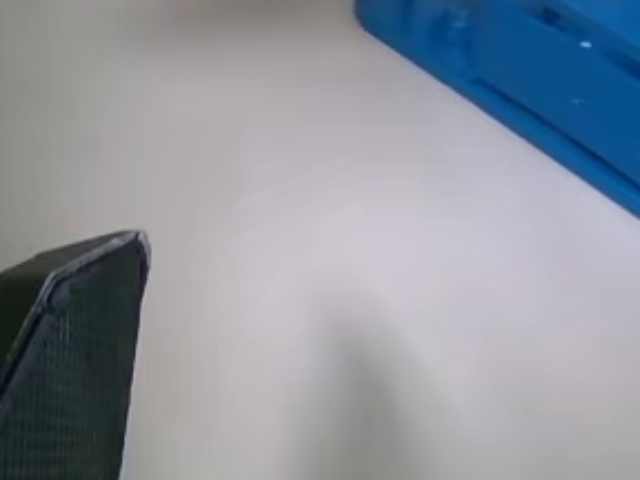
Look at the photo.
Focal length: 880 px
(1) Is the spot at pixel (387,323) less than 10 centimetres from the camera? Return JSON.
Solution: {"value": false}
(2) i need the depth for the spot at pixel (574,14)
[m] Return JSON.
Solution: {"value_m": 0.198}
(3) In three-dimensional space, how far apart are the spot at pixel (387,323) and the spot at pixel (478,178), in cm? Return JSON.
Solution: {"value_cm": 5.3}
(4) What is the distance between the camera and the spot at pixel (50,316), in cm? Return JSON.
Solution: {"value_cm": 7.5}
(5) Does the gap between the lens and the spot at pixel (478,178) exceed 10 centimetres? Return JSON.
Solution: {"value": true}
